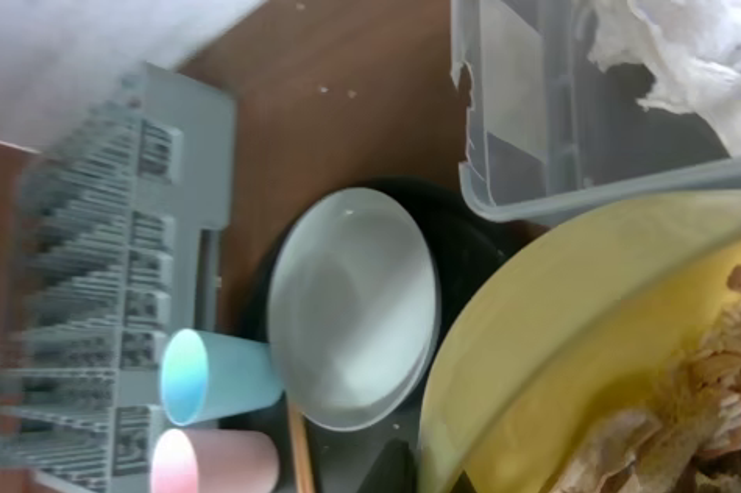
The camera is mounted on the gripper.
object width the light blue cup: 9.4 centimeters
